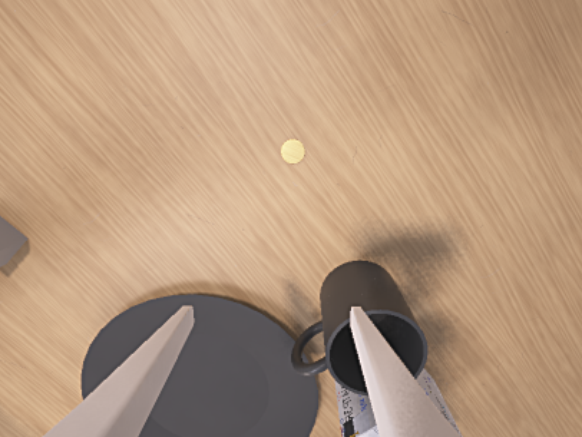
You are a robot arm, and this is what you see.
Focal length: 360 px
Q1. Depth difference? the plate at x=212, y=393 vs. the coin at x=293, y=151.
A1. 0.070 m

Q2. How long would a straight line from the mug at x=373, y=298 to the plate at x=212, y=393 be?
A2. 0.231 m

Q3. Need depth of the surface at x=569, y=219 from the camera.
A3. 0.332 m

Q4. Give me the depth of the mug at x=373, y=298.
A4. 0.274 m

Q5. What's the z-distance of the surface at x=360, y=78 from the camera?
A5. 0.306 m

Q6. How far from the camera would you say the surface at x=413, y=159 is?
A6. 0.322 m

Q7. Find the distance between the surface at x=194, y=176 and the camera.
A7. 0.332 m

